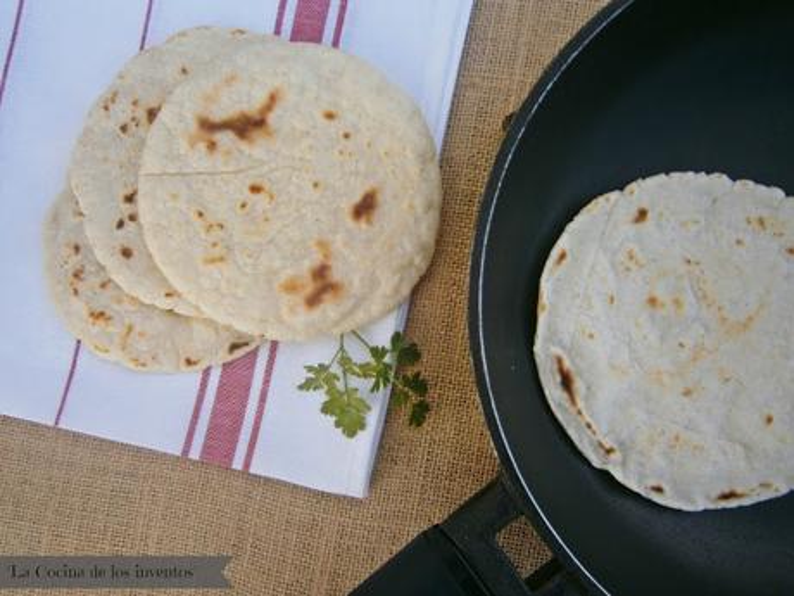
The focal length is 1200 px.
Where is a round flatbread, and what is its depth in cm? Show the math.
Pixel: (290, 192)
Opposite edges: (145, 147), (432, 237)
Apparent size = √((432 − 145)² + (237 − 147)²) = 301 px
Actual size ≈ 15.4 cm
Depth = focal length × actual size ÷ apparent size = 1200 × 15.4 ÷ 301 = 61.4 cm
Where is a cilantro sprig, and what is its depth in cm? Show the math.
Pixel: (377, 377)
Opposite edges: (299, 389), (423, 377)
Apparent size = √((423 − 299)² + (389 − 377)²) = 125 px
Actual size ≈ 6.6 cm
Depth = focal length × actual size ÷ apparent size = 1200 × 6.6 ÷ 125 = 63.4 cm
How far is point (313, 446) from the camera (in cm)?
64.4
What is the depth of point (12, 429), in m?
0.676
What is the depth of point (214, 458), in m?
0.652
